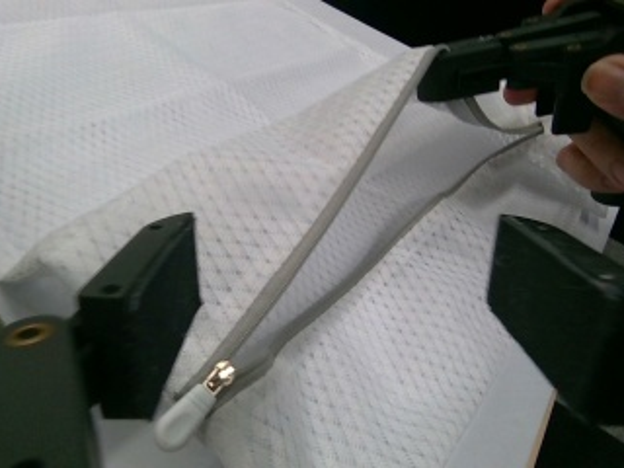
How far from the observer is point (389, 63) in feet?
0.679

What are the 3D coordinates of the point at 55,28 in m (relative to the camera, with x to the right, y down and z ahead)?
(-0.201, -0.162, 0.325)

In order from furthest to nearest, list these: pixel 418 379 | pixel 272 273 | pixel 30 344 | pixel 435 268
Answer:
pixel 435 268
pixel 418 379
pixel 272 273
pixel 30 344

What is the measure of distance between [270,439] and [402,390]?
0.209 ft

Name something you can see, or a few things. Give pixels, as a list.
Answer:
- slider (221,375)

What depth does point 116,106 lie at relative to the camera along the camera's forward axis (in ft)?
0.910

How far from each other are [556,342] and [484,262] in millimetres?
192

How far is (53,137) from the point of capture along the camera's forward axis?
0.244 m

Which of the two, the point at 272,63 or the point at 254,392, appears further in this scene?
the point at 272,63

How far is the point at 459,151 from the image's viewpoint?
34.3cm

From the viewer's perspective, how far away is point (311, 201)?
17.2cm

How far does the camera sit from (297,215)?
0.170 metres

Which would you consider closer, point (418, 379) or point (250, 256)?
point (250, 256)

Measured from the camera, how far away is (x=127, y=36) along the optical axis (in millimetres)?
342

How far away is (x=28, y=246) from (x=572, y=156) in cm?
28.4

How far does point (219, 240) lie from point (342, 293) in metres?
0.079

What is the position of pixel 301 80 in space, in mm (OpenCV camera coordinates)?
(-9, -131, 361)

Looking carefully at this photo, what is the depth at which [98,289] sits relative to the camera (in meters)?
0.064
